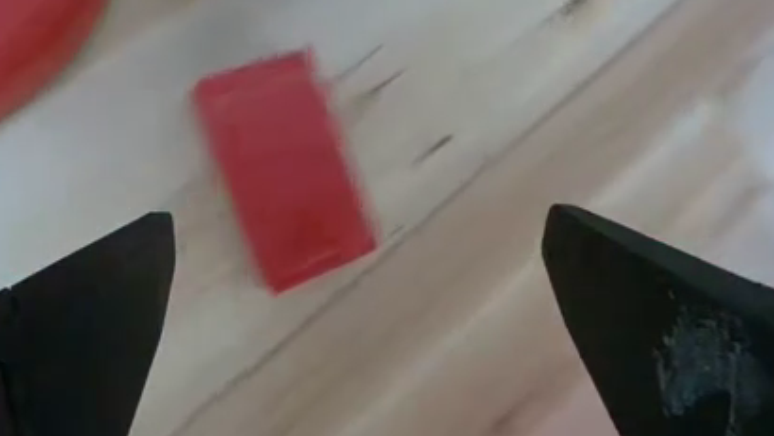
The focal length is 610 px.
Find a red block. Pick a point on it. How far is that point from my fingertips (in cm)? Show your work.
Where the fingertips would meet: at (368, 237), depth ≈ 11.0 cm
Red block: at (284, 168), depth ≈ 17.0 cm
Forward = object depth − fingertip depth = 17.0 − 11.0 = 6.0 cm
Right of the fingertips ≈ -1.8 cm
Down from the fingertips ≈ -0.9 cm
Total distance = √(forward² + right² + down²) = √(6.0² + (-1.8)² + (-0.9)²) = 6.3 cm
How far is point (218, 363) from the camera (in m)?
0.176
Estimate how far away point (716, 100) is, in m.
0.231
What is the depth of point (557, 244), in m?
0.103
